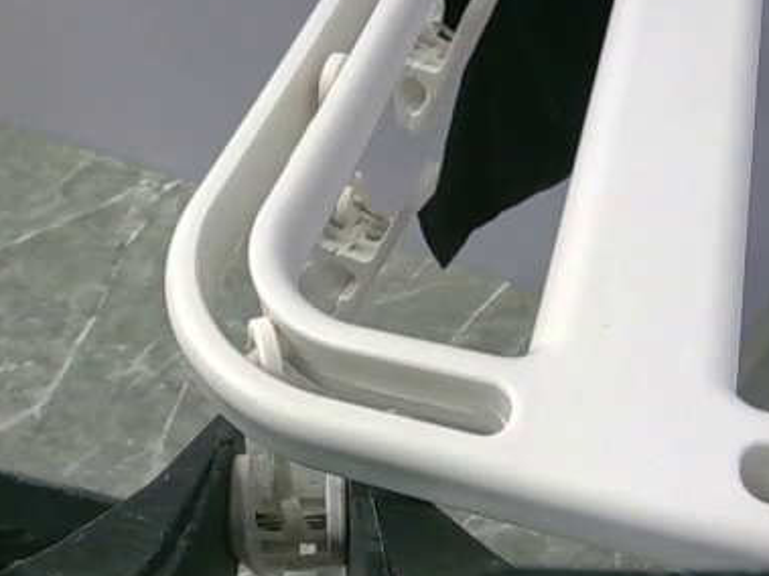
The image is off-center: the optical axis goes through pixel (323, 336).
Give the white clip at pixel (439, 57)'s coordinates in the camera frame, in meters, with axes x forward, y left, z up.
0.217, -0.032, 0.076

